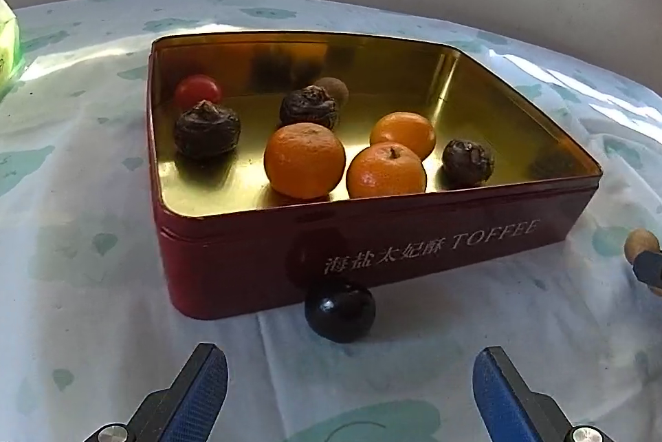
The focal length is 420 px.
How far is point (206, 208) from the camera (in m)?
0.20
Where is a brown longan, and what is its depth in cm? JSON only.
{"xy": [335, 91], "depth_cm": 27.4}
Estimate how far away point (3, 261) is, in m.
0.14
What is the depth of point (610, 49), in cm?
74.7
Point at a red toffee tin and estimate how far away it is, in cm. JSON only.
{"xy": [381, 255], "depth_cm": 16.9}
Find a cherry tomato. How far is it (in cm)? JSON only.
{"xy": [197, 91], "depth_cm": 23.3}
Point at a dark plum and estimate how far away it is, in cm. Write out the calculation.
Position in the image: (340, 311)
Opposite edges: (305, 298), (372, 323)
Size in pixels = √((372 - 305)² + (323 - 298)²) = 72 px
Physical size ≈ 2.7 cm
Distance = focal length · physical size / size in pixels = 420 · 2.7 / 72 = 15.8 cm
